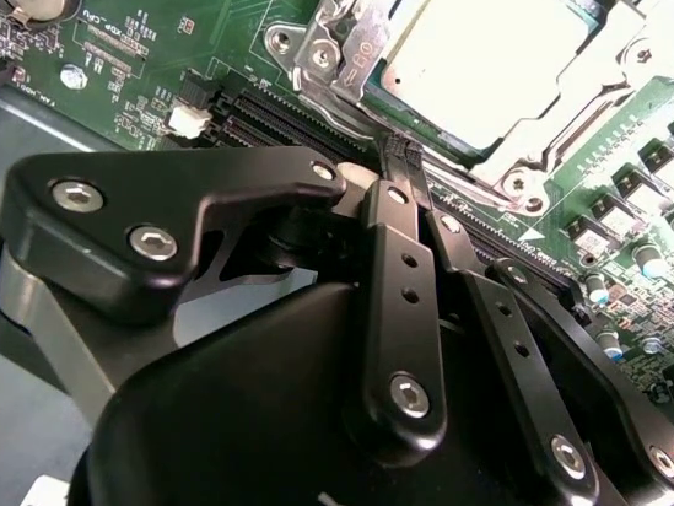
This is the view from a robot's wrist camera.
How far is the cpu at x=492, y=47 located from the green motherboard at x=150, y=47, in m?

0.101

What's the range from the camera to the cpu at x=492, y=47, in m?

0.126

what is distance of the spot at pixel x=59, y=5 to the camera
I need it in m.

0.140

Find the distance between the spot at pixel x=59, y=5 and the spot at pixel x=534, y=69. I need it in m.

0.134

In this picture, how far from the camera is the green motherboard at x=150, y=47, in m?

0.149

